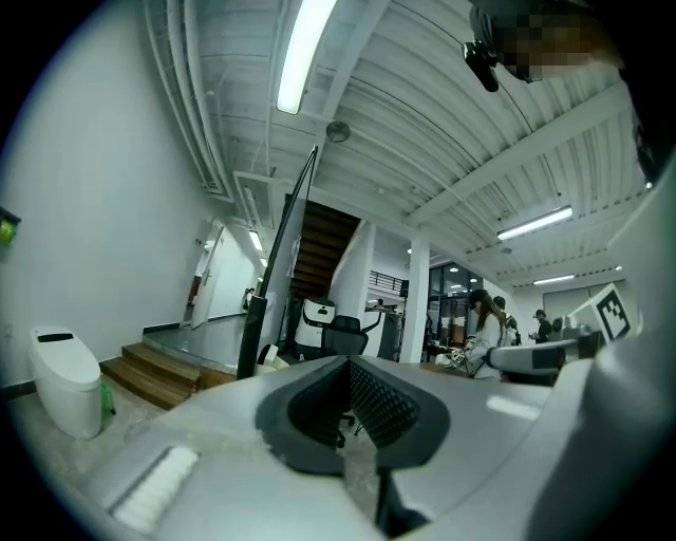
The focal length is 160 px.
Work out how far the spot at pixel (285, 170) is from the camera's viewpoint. 1.92 m or so.
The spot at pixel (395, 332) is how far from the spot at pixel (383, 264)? 2.05 m
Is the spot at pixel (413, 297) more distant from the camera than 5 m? No
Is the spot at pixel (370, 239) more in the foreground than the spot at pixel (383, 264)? Yes
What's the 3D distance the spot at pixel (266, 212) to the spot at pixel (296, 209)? About 2.81 m, straight-line.
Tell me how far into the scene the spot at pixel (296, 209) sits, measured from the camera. I'd say 0.49 m.
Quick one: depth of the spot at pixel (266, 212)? Maybe 2.81 m.
